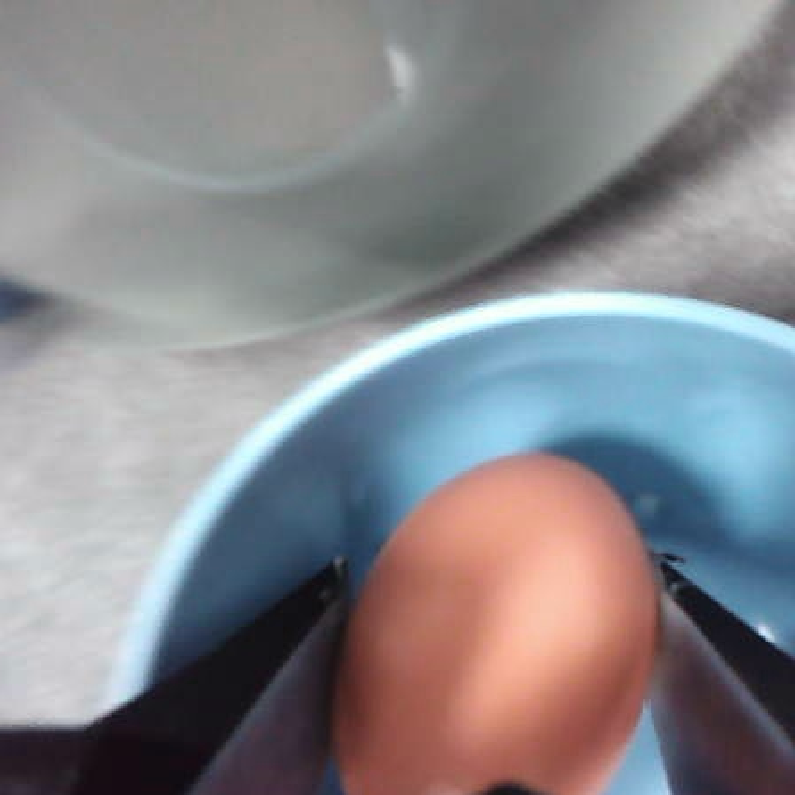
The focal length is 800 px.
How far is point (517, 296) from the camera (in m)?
0.157
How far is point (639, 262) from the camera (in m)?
0.153
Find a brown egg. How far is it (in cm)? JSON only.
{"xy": [501, 637], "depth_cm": 9.7}
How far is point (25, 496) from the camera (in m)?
0.176
